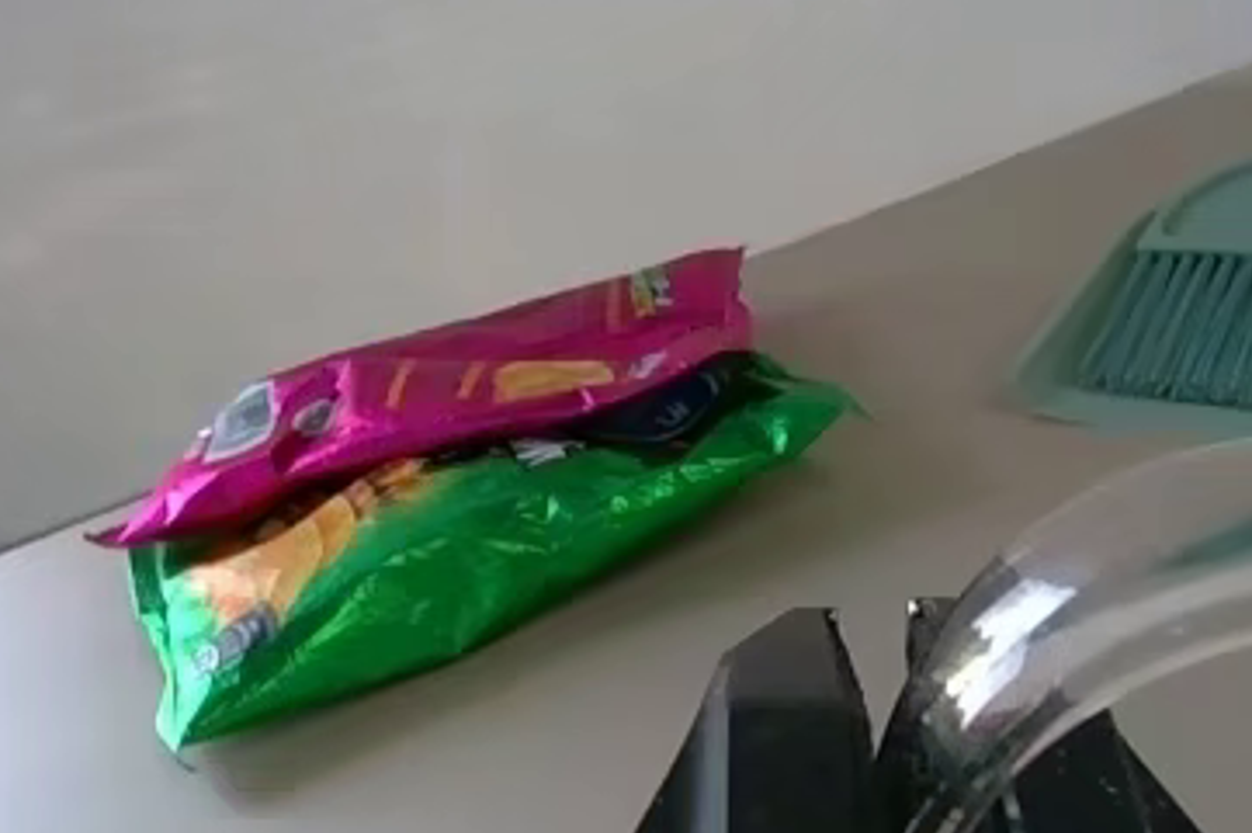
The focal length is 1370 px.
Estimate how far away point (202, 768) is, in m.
0.329
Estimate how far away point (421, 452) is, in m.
0.390
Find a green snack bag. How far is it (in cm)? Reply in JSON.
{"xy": [365, 584], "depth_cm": 34.6}
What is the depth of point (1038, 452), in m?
0.389
